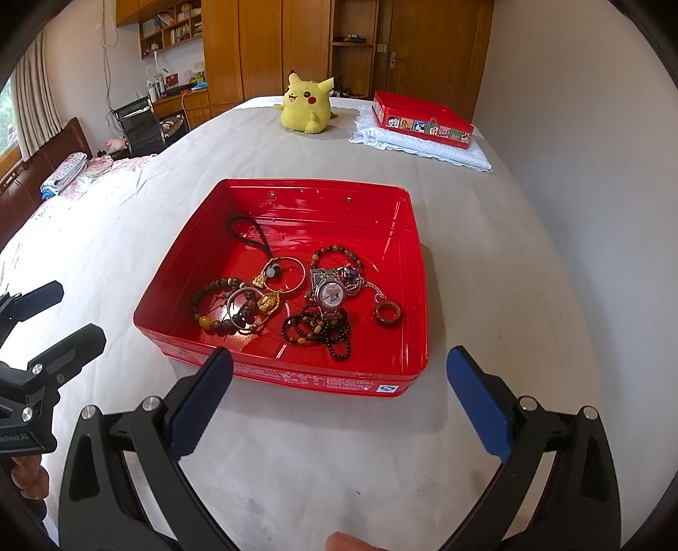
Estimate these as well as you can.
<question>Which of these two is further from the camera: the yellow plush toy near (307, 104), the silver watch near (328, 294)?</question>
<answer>yellow plush toy</answer>
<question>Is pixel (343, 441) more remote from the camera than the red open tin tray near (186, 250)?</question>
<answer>No</answer>
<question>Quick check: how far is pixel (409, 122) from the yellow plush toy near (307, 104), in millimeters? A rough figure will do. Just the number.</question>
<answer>248</answer>
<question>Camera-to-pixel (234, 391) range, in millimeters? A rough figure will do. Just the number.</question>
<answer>207</answer>
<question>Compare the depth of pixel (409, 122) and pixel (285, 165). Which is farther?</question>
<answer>pixel (409, 122)</answer>
